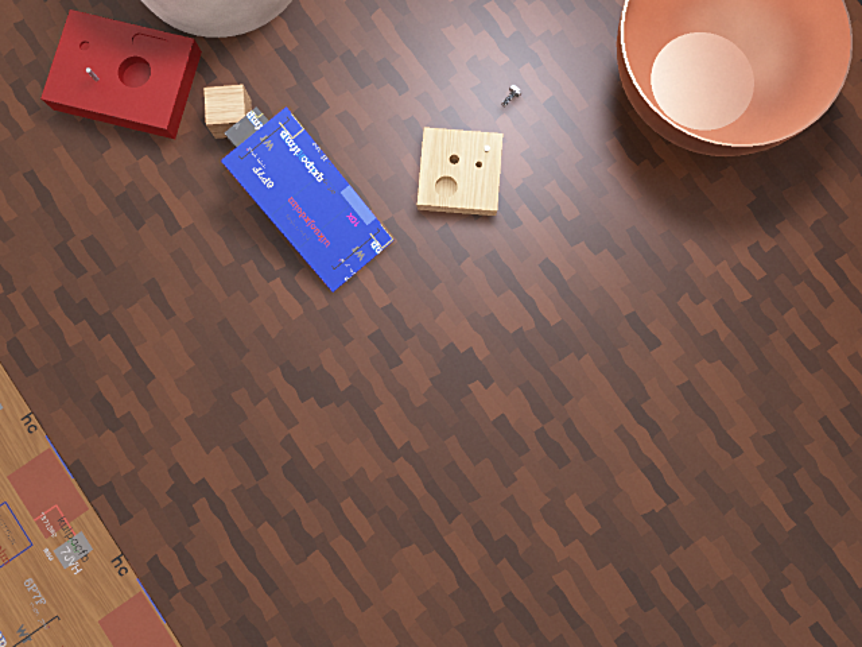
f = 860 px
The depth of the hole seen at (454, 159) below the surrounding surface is 0.6 inches.
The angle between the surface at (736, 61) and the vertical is 90°.
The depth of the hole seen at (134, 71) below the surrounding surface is 0.6 inches.
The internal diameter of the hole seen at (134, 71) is 1.4 inches.
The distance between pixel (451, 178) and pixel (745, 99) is 13.1 inches.
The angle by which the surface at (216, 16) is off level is 85°.
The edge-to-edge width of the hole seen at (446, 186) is 0.9 inches.
